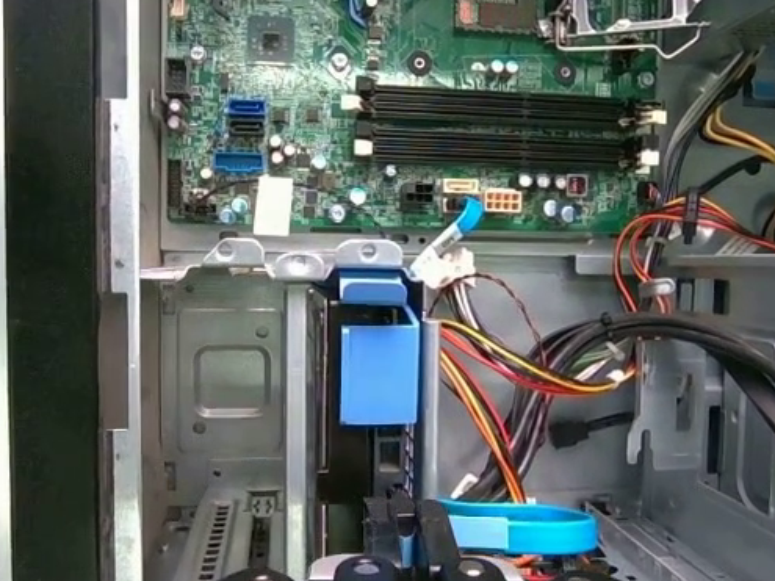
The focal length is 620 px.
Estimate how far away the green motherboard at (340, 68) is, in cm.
30.4
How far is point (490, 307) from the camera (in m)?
0.319
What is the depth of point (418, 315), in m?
0.171
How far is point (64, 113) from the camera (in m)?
0.133
